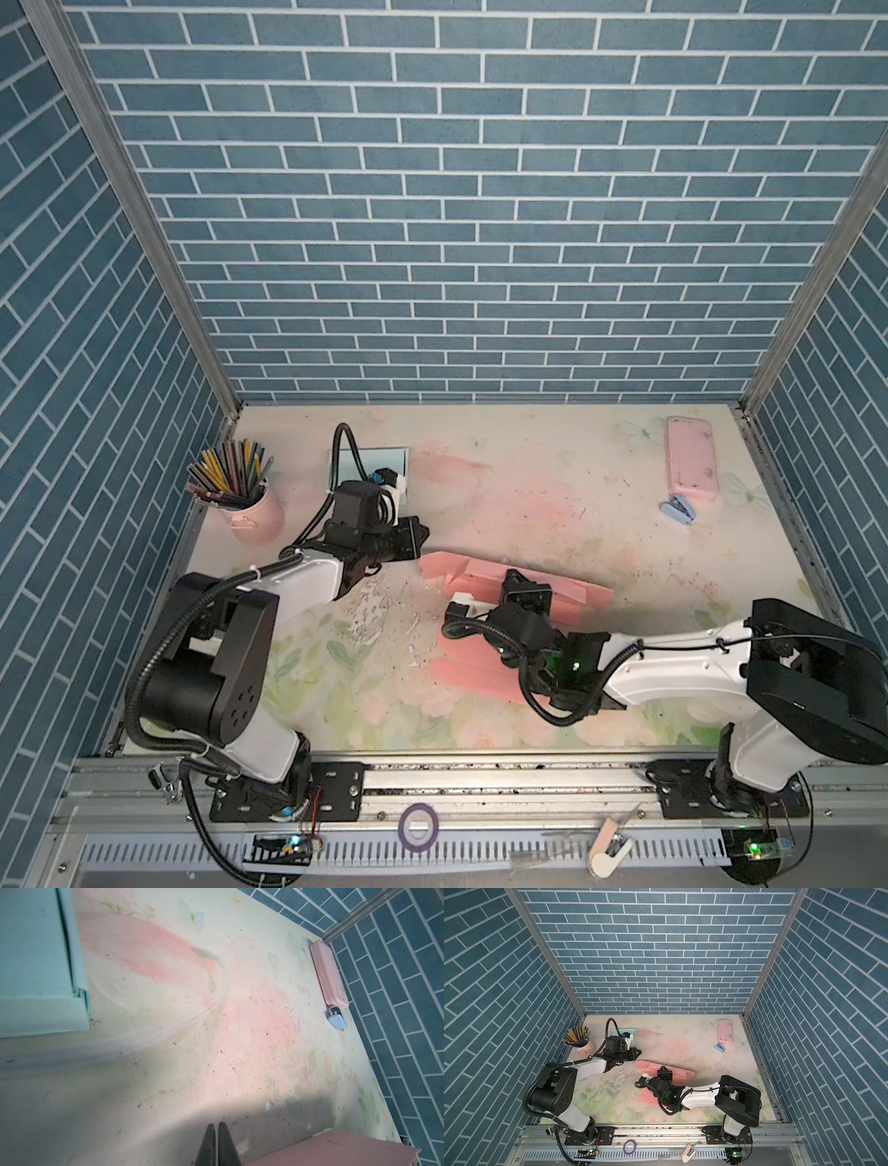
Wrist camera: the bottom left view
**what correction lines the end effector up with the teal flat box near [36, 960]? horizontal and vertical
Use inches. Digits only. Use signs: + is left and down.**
(4.2, -3.4)

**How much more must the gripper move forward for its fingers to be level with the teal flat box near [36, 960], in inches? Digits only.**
1.8

